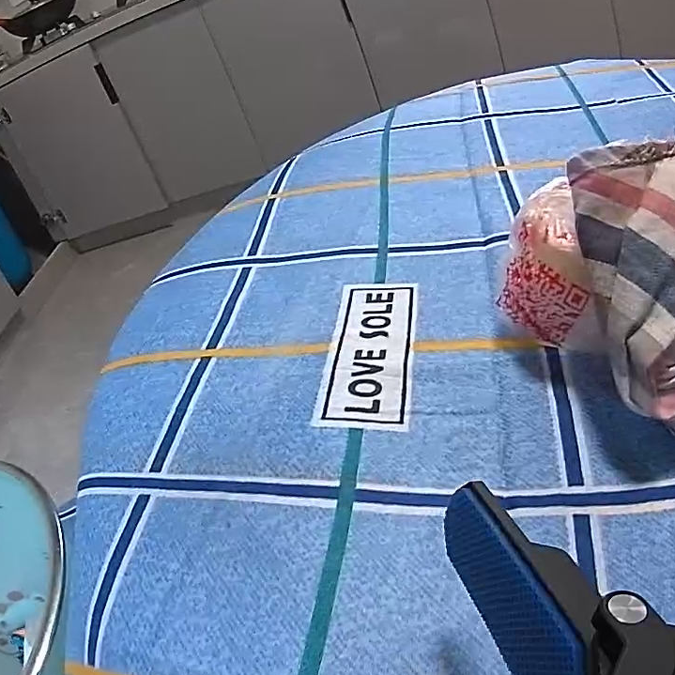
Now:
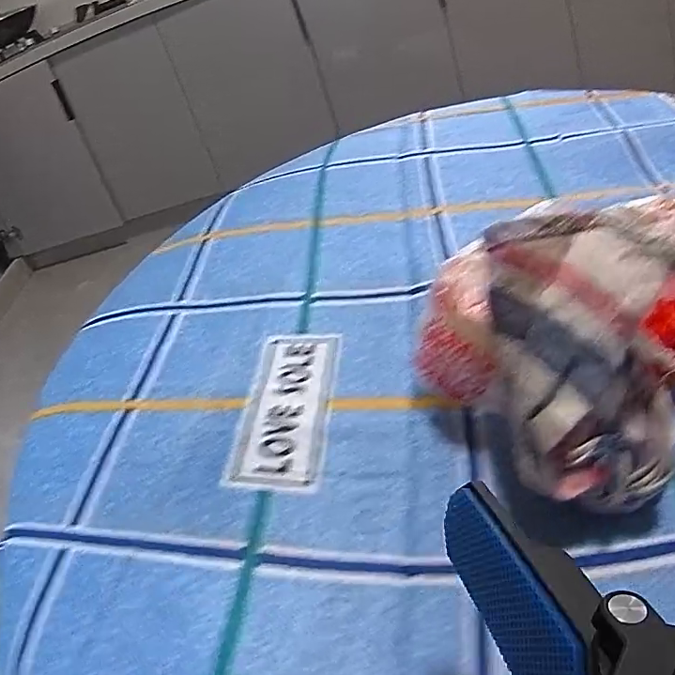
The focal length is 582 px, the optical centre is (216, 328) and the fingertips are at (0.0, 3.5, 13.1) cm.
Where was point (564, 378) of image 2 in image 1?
[655, 299]
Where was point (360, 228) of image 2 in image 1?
[427, 185]
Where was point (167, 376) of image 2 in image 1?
[244, 326]
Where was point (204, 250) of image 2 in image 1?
[271, 208]
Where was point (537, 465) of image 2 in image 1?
[633, 385]
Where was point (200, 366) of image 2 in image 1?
[277, 315]
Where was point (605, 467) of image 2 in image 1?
out of view
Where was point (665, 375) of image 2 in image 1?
out of view
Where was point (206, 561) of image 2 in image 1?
[298, 501]
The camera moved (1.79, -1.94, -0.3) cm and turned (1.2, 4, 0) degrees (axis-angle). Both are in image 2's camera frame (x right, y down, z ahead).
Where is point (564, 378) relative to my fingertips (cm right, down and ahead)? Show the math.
Match in image 1: (655, 299)
Lens distortion: too large to triangulate
Depth ≈ 14.2 cm
Right of the camera ≈ 9.8 cm
Down from the camera ≈ 1.4 cm
Offset = (right, down, depth) − fingertips = (9.8, 1.4, 14.2) − (0.0, 3.5, 13.1) = (9.8, -2.1, 1.1) cm
Would the fingertips close on that exact spot? no
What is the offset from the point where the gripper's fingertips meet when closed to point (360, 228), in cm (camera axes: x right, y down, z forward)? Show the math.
Match in image 1: (427, 185)
Lens distortion: too large to triangulate
Depth ≈ 34.7 cm
Right of the camera ≈ 8.9 cm
Down from the camera ≈ -6.1 cm
Offset = (right, down, depth) − fingertips = (8.9, -6.1, 34.7) − (0.0, 3.5, 13.1) = (8.9, -9.6, 21.6) cm
Would the fingertips close on that exact spot? no
